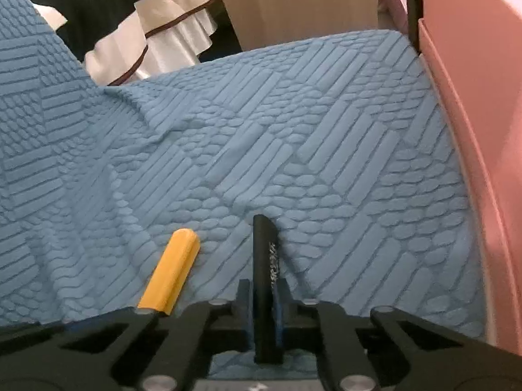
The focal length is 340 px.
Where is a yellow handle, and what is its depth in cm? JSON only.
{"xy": [172, 270], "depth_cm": 20.4}
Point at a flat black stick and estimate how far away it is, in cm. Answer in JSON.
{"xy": [265, 253], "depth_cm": 16.9}
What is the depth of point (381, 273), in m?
0.17
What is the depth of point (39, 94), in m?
0.30
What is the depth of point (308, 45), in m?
0.31
